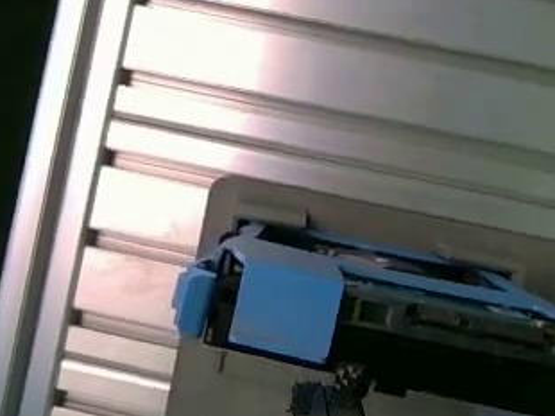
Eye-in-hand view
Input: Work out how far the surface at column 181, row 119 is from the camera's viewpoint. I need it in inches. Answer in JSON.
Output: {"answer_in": 13.5}
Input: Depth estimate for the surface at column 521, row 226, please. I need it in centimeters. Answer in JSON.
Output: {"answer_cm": 33.7}
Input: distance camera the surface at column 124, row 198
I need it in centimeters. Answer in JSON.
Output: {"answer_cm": 34.7}
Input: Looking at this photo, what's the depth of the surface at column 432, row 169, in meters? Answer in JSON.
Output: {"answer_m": 0.337}
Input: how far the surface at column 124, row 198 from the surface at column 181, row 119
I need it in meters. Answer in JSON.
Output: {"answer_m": 0.047}
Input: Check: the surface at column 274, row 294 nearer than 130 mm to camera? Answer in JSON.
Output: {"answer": false}
